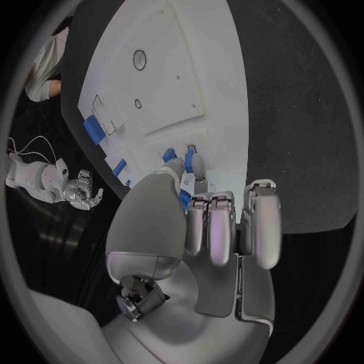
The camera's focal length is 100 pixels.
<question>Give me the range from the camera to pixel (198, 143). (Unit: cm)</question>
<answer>Roughly 13.4 centimetres.</answer>
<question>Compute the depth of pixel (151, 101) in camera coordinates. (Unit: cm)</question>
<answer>11.5 centimetres from the camera.</answer>
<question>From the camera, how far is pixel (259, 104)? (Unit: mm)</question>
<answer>Roughly 83 millimetres.</answer>
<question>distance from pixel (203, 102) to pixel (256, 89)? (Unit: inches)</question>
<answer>Looks like 2.4 inches.</answer>
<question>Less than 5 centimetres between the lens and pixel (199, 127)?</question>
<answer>Nope.</answer>
